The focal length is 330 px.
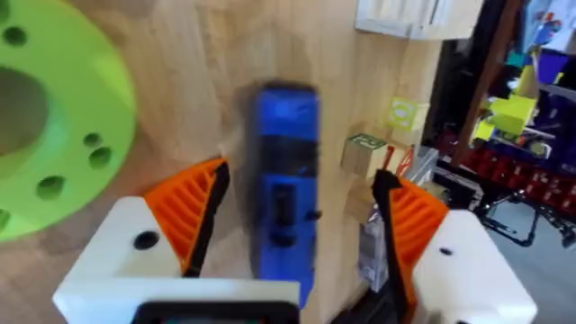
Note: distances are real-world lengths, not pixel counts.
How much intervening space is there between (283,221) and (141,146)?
0.092m

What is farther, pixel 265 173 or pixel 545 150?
pixel 545 150

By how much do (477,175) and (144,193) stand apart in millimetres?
2990

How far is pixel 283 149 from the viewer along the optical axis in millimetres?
182

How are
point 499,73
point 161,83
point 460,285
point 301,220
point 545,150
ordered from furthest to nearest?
point 545,150, point 499,73, point 301,220, point 161,83, point 460,285

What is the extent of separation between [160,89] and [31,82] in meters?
0.051

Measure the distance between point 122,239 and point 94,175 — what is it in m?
0.034

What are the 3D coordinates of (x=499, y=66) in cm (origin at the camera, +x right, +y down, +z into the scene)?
(70.4, -30.8, 111.2)

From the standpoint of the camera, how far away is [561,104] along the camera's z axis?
2.899 meters

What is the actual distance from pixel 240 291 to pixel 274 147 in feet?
0.286

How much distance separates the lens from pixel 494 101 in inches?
48.56

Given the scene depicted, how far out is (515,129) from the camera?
1238 millimetres

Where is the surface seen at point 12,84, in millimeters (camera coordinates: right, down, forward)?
(-93, -24, 109)

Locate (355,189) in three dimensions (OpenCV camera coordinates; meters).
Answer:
(0.069, 0.035, 0.359)

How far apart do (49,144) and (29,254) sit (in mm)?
60

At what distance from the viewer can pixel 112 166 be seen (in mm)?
132

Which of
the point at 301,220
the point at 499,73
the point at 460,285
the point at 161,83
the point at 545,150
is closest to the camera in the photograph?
the point at 460,285

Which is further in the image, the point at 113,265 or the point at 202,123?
the point at 202,123

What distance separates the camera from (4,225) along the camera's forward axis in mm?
113

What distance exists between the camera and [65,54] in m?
0.105

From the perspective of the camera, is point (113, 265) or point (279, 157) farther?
point (279, 157)

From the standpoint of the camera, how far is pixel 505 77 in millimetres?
1116

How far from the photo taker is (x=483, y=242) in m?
0.146
